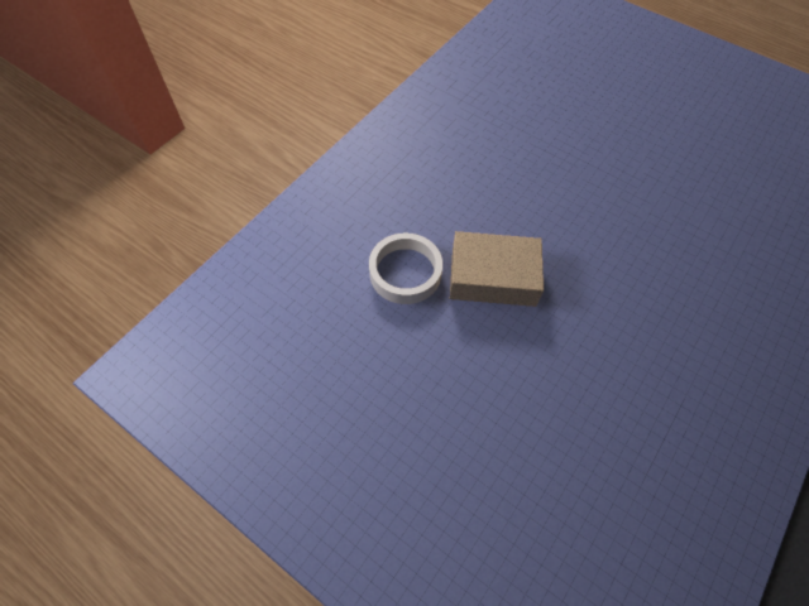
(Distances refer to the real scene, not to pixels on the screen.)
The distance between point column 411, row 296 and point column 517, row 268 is 5.3 in.
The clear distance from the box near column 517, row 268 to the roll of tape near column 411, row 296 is 0.5 in.
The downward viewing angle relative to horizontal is 61°.
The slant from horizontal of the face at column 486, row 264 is 0°.
